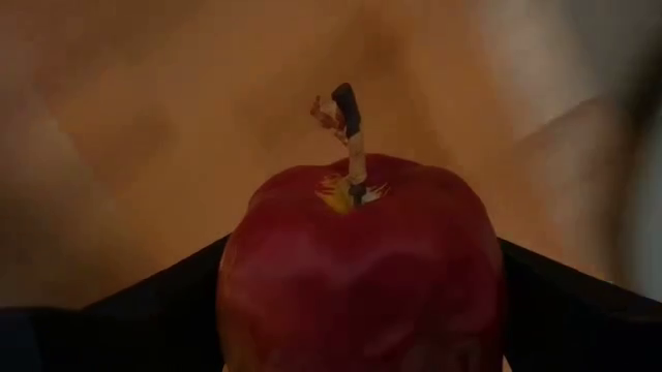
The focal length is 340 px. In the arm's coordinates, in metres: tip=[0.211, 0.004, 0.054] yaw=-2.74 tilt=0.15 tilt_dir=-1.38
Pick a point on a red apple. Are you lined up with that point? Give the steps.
Red apple: pixel (360, 271)
Spot straight below the gripper: (364, 247)
Error right in the picture: about -0.007 m
Error up in the picture: about 0.013 m, after correcting for the viewing angle (in raw pixels, the point is below the landing spot)
Picture right, in the arm's axes = (cos(yaw), sin(yaw)) = (cos(-2.74), sin(-2.74)) = (-0.920, -0.391)
Picture up, in the arm's axes = (-sin(yaw), cos(yaw)) = (0.391, -0.920)
Move = error right * picture right + error up * picture up = -0.007 * (-0.920, -0.391) + 0.013 * (0.391, -0.920) = (0.012, -0.009) m
Target = tip + move = (0.211, 0.004) + (0.012, -0.009) = (0.223, -0.005) m
Length of the move = sqrt(0.012^2 + (-0.009)^2) = 0.015 m
Lined up (within 0.02 m)? 0.015 < 0.02, so yes
